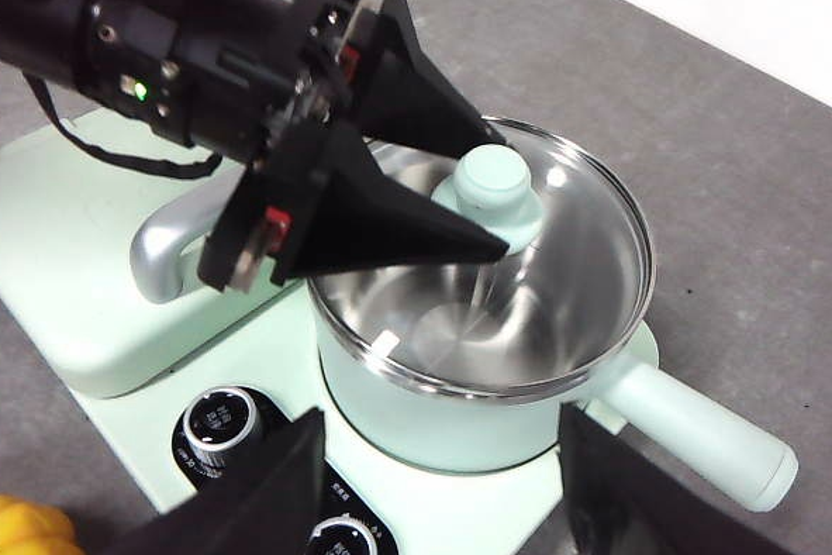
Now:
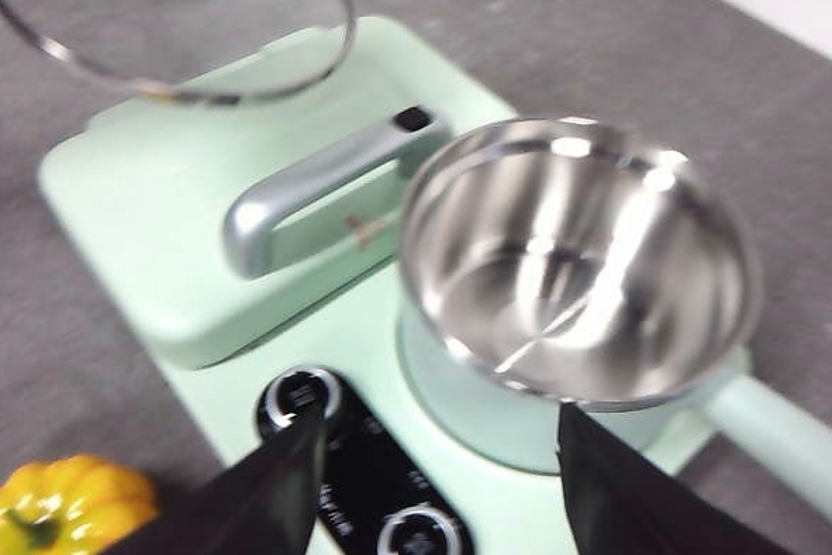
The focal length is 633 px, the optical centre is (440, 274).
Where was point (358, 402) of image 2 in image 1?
[279, 419]
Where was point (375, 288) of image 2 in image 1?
[295, 304]
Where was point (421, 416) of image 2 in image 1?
[343, 428]
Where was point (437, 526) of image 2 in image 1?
[356, 535]
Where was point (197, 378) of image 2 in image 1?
[113, 407]
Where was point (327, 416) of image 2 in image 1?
[243, 435]
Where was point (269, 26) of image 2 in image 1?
hidden
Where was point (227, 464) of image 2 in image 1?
[149, 493]
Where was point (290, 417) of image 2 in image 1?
[208, 440]
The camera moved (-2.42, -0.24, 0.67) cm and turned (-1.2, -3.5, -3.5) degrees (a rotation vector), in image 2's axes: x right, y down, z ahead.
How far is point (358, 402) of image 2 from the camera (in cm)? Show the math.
Match in image 1: (279, 419)
Lens distortion: small
Without the rotation = (279, 419) rotated by (1.2, 3.5, 3.5) degrees = (312, 394)
Disparity in x = 312 - 358 = -46 px
Pixels from centre = 312 - 440 = -128 px
Depth = (focal length * move right - pixels from centre * move ahead) / disparity = (633 * (-2.42) - (-128) * 0.67) / (-46) = (-1531.86 - (-85.76)) / (-46) = -1446.1 / (-46) = 31.4 cm
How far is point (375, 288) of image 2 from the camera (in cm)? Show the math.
Match in image 1: (295, 304)
Lens distortion: small
Without the rotation = (295, 304) rotated by (1.2, 3.5, 3.5) degrees = (334, 283)
Disparity in x = 334 - 375 = -41 px
Pixels from centre = 334 - 440 = -106 px
Depth = (focal length * move right - pixels from centre * move ahead) / disparity = (633 * (-2.42) - (-106) * 0.67) / (-41) = (-1531.86 - (-71.02)) / (-41) = -1460.84 / (-41) = 35.6 cm
